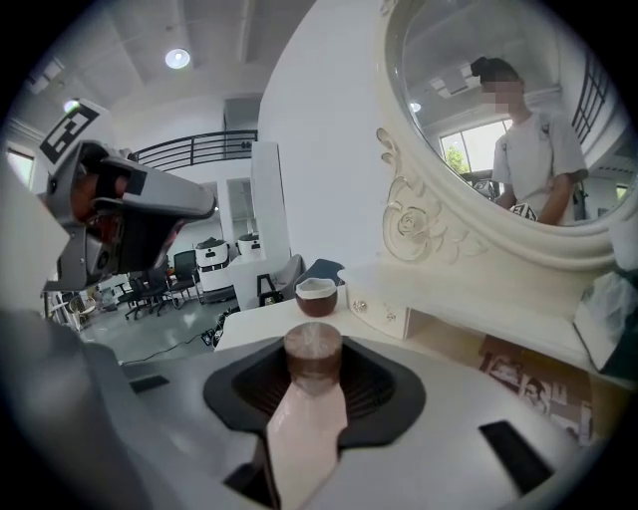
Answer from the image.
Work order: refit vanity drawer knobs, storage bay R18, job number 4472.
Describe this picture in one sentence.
A wide-angle gripper view shows a small brownish object held at the gripper's center in front of a white vanity with an ornate mirror, in a bright room with a railed upper level.
Distance of the point at (421, 335) from the lens?
0.21 m
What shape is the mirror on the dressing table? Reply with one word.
Oval
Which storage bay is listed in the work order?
The storage bay listed is R18.
Of the point at (192, 280) and the small container at (314, 360), which sits deeper in the scene?
The point at (192, 280)
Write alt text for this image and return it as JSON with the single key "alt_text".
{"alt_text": "Fisheye view from a gripper facing a cream dressing table with a carved mirror frame, with office chairs in the background"}
